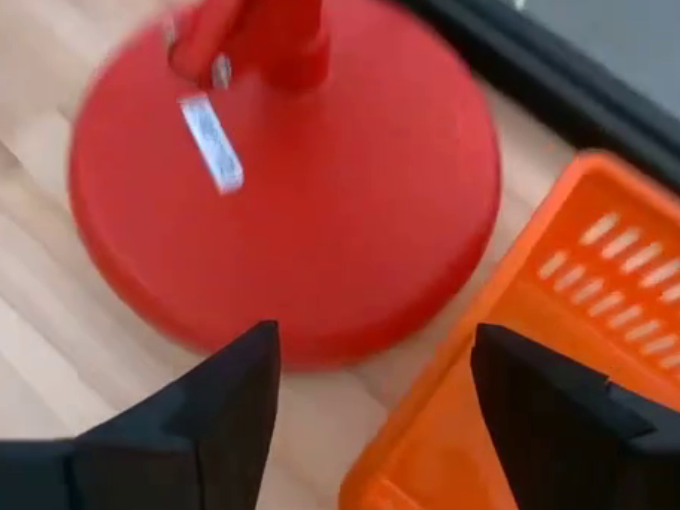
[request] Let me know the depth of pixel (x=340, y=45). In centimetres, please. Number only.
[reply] 18.1
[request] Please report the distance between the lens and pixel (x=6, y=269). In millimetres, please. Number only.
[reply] 169
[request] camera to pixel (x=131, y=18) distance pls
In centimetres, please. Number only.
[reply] 21.3
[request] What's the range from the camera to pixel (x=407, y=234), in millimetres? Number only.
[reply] 156
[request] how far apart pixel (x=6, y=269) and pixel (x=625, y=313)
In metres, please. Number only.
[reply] 0.217
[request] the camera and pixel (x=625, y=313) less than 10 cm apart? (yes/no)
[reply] no
